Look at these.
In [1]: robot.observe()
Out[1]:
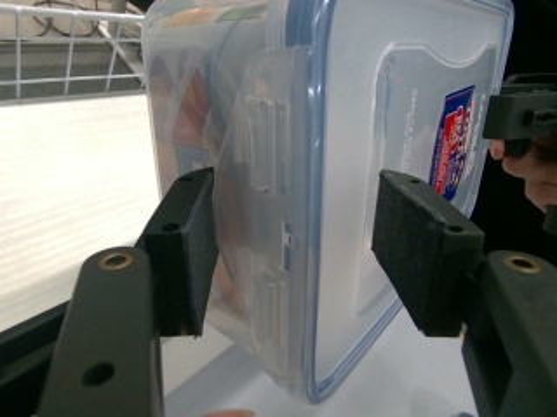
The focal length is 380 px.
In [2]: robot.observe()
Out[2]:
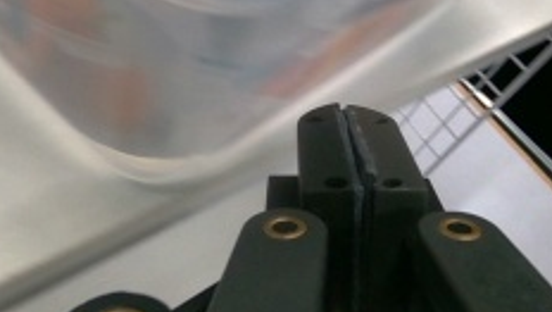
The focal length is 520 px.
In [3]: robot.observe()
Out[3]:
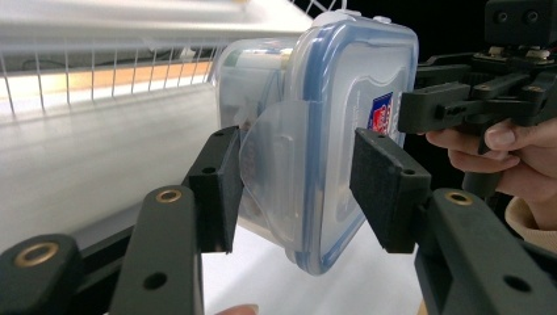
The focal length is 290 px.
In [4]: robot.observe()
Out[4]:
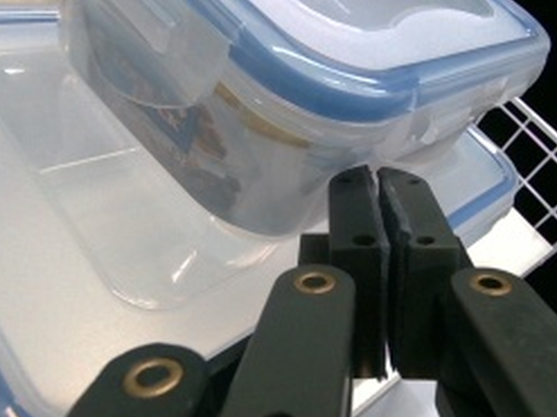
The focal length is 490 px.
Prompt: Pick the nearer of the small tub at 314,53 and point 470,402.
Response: Point 470,402.

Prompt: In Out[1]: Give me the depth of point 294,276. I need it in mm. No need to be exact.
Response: About 118 millimeters.

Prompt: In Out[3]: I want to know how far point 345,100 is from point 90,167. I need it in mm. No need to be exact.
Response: About 285 millimeters.

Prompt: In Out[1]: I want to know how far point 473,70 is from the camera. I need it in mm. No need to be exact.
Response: About 205 millimeters.

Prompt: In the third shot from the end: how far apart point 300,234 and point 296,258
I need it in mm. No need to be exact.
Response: About 6 millimeters.

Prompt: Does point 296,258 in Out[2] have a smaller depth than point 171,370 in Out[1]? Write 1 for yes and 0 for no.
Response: 1

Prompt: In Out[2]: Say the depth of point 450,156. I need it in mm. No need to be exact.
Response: About 469 millimeters.

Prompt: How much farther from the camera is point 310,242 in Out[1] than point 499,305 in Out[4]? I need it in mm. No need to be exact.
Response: 42 millimeters.

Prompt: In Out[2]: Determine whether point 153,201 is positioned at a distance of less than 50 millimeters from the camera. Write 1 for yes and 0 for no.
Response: 0

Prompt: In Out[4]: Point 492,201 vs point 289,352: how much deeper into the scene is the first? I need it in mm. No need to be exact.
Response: About 111 millimeters.

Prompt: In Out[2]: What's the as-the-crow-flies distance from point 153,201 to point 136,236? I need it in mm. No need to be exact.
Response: About 9 millimeters.

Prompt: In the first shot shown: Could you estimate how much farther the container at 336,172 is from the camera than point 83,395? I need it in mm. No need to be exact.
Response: About 67 millimeters.

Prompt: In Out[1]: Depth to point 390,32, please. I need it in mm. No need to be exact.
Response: About 124 millimeters.

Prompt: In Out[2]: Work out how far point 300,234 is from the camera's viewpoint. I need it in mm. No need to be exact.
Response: About 75 millimeters.

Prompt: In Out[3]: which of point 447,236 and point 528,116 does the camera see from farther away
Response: Point 528,116.

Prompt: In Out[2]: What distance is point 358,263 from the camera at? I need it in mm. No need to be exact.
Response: About 86 millimeters.

